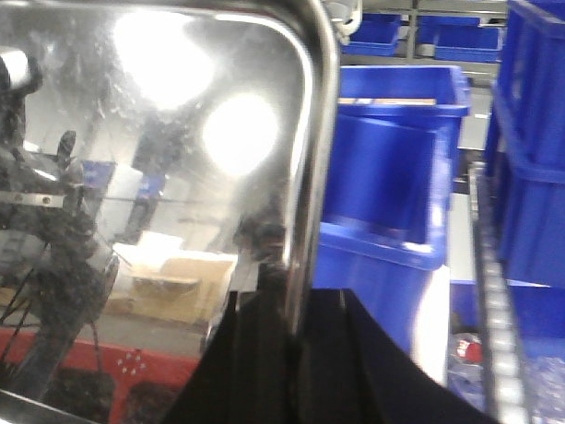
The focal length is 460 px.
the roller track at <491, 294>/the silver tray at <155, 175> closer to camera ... The silver tray
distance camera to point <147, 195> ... 0.162 m
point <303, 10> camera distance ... 0.147 m
